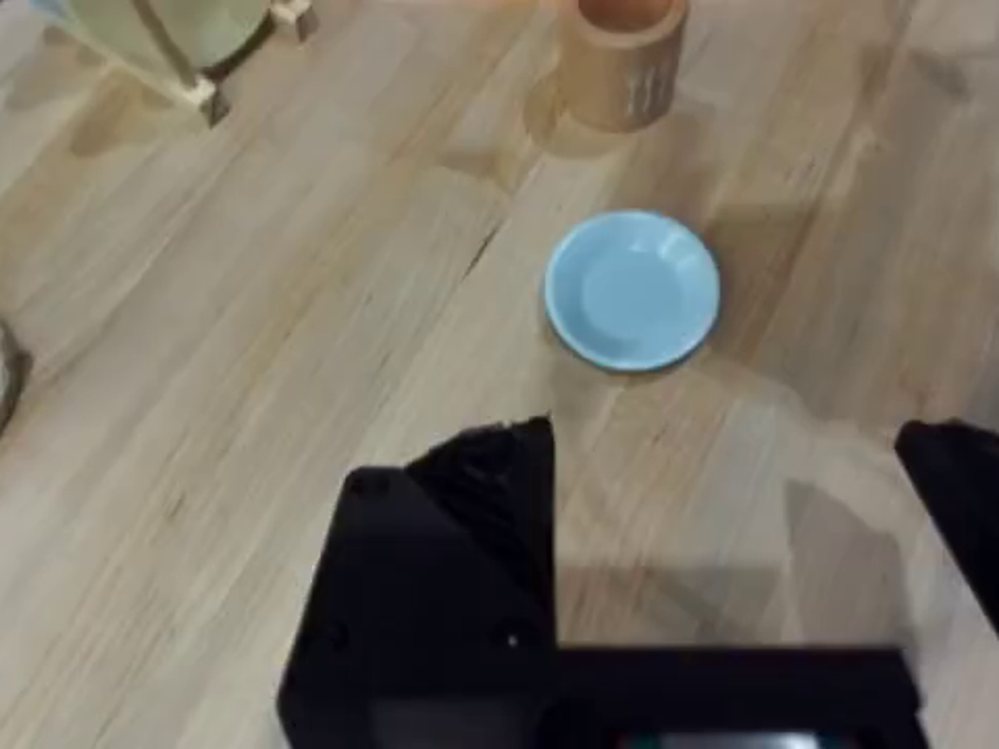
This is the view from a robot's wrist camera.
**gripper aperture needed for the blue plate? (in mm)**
About 79 mm.

